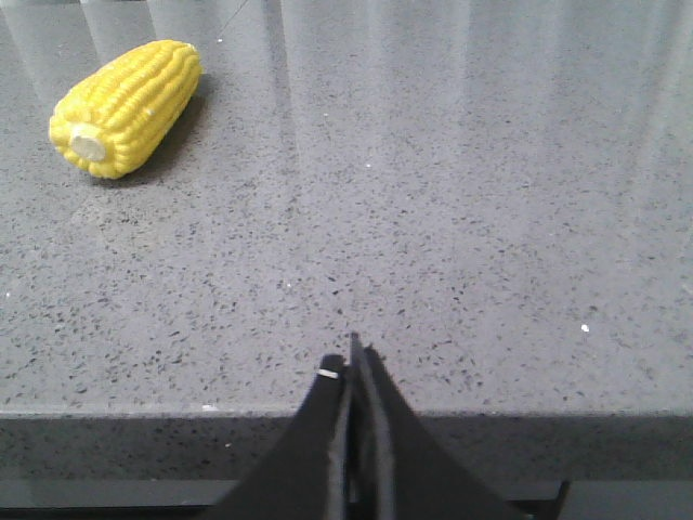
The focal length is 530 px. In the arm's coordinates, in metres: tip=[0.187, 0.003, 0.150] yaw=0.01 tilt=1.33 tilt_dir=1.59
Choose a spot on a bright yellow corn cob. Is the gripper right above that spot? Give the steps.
Bright yellow corn cob: at (112, 119)
Where the gripper would land: (369, 506)
Offset right in the image: about -0.119 m
Offset up in the image: about 0.180 m
Image right, in the arm's axes = (cos(yaw), sin(yaw)) = (cos(0.01), sin(0.01)) = (1.000, 0.010)
Image up, in the arm's axes = (-sin(yaw), cos(yaw)) = (-0.010, 1.000)
Move = offset right * image right + offset up * image up = -0.119 * (1.000, 0.010) + 0.180 * (-0.010, 1.000) = (-0.121, 0.179) m
New position = tip + move = (0.187, 0.003) + (-0.121, 0.179) = (0.066, 0.182) m
Distance to move = sqrt((-0.121)^2 + 0.179^2) = 0.216 m
Lined up (within 0.02 m)? 0.216 >= 0.02, so no
